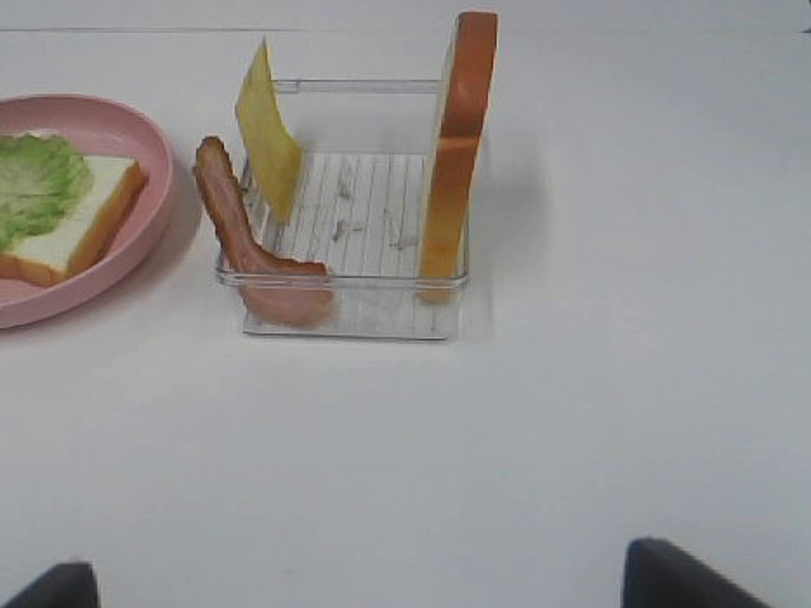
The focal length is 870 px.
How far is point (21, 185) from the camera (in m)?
0.535
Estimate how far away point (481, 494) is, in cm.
41.0
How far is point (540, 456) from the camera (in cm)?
42.4
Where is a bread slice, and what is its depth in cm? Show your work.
Pixel: (469, 68)
Edge pixels: (434, 140), (477, 148)
Apparent size = sqrt((477 - 434)**2 + (148 - 140)**2) = 44 px
Physical size ~ 2.1 cm
Depth = focal length * physical size / apparent size = 870 * 2.1 / 44 = 41.5 cm
